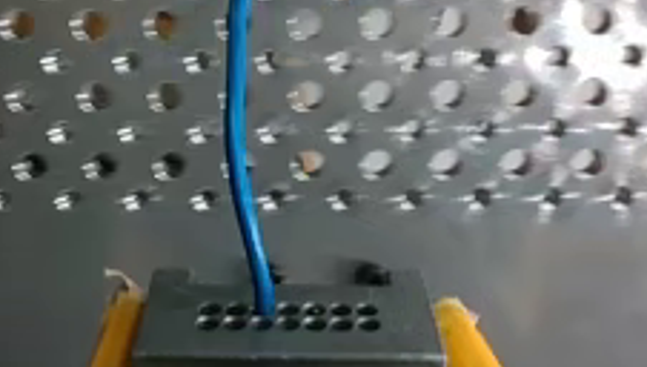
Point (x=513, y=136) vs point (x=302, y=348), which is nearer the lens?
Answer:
point (x=302, y=348)
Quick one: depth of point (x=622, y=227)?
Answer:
around 25.6 cm
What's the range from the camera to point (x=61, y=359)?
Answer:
around 25.8 cm
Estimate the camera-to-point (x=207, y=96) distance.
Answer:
around 24.2 cm
